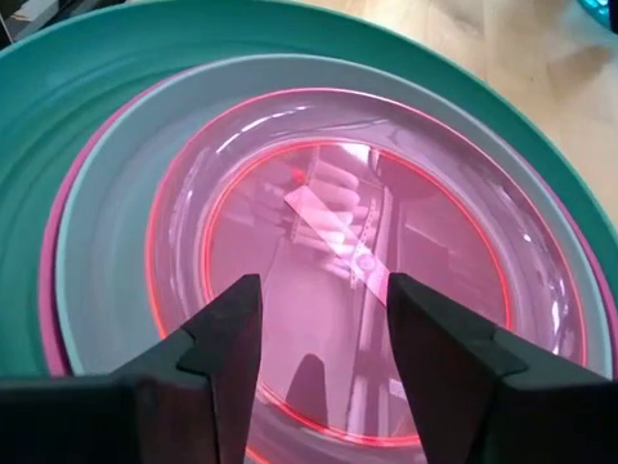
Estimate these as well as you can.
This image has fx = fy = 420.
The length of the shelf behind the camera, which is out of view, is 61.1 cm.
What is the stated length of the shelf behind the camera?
61.1 cm

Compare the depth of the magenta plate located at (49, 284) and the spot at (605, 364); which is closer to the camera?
The magenta plate located at (49, 284) is nearer the lens.

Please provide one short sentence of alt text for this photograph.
A black gripper is positioned over a stack of colourful plates on a wooden surface.

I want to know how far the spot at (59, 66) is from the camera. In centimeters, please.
I'd say 15.4 centimeters.

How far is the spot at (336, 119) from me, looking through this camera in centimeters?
Roughly 17.6 centimeters.

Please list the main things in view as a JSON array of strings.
["black gripper fingers", "translucent pink plate", "pale grey-teal plate", "magenta-rimmed plate", "large green plate", "light wooden surface"]

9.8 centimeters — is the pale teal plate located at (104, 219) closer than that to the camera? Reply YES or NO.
NO

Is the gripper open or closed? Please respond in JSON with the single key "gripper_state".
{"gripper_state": "open"}

